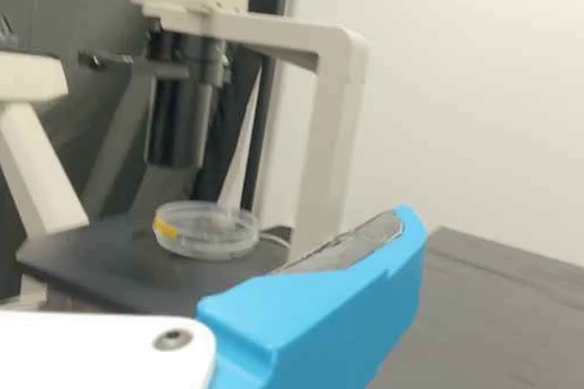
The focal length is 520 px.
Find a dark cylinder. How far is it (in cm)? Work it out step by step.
Position in the image: (181, 105)
Endpoints: (171, 167), (187, 35)
Size in the image = √((187 − 171)² + (167 − 35)²) = 133 px
Physical size ≈ 10.2 cm
Depth = focal length × physical size ÷ size in the image = 520 × 10.2 ÷ 133 = 39.9 cm
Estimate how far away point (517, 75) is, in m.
0.908
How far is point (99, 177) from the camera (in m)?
1.050
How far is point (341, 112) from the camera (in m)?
0.346
